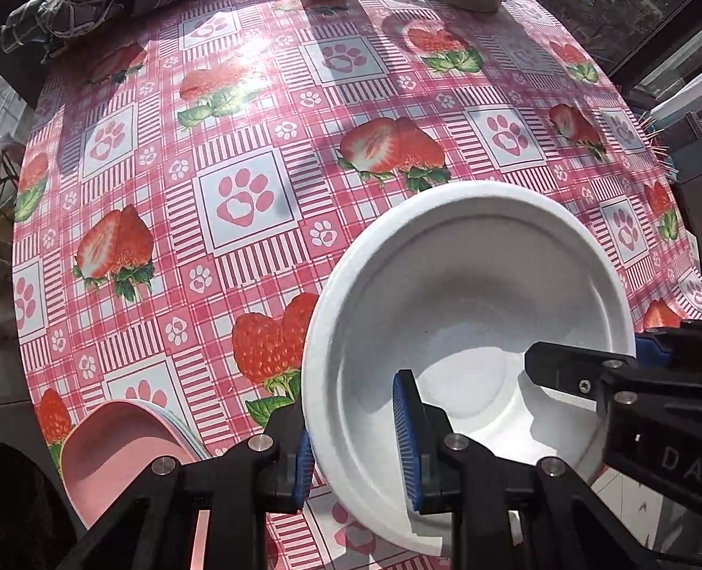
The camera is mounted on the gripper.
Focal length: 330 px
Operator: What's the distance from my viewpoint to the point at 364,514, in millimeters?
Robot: That's 83 mm.
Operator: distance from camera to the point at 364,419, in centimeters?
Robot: Approximately 10.9 cm.
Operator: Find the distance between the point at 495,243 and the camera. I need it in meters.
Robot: The point at 495,243 sits about 0.113 m away.
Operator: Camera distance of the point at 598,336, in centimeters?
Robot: Close to 10.9 cm.
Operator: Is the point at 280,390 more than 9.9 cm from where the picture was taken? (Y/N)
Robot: Y.
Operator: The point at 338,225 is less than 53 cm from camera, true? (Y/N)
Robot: Y.
